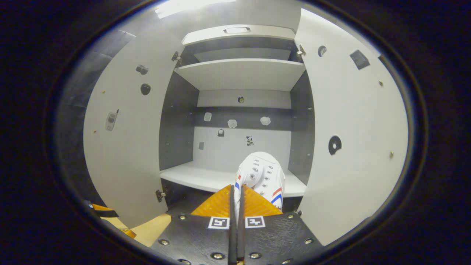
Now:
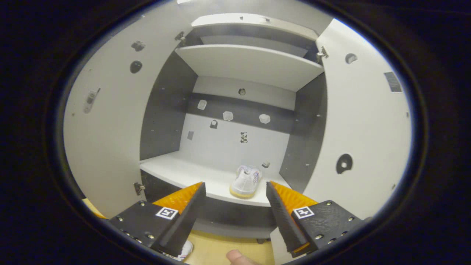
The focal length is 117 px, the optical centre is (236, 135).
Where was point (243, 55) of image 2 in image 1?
[234, 68]
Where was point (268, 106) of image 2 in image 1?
[266, 109]
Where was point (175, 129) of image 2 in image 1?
[187, 140]
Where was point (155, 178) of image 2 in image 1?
[174, 186]
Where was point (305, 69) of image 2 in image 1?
[291, 70]
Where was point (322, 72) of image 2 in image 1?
[305, 69]
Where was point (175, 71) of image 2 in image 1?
[179, 89]
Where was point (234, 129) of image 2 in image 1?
[239, 134]
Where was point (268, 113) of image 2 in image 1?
[267, 115]
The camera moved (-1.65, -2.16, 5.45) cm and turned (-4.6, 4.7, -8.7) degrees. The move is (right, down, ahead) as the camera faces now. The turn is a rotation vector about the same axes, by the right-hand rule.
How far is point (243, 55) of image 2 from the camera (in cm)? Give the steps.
Same point in image 1: (234, 68)
Lens distortion: too large to triangulate
Depth by eye ≈ 31.0 cm
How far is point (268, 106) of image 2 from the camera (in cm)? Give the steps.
Same point in image 1: (266, 109)
Lens distortion: small
Without the rotation = (266, 109) rotated by (4.6, -4.7, 8.7) degrees = (261, 104)
Disparity in x = 261 − 268 = -7 px, too small to triangulate
Depth by eye ≈ 52.2 cm
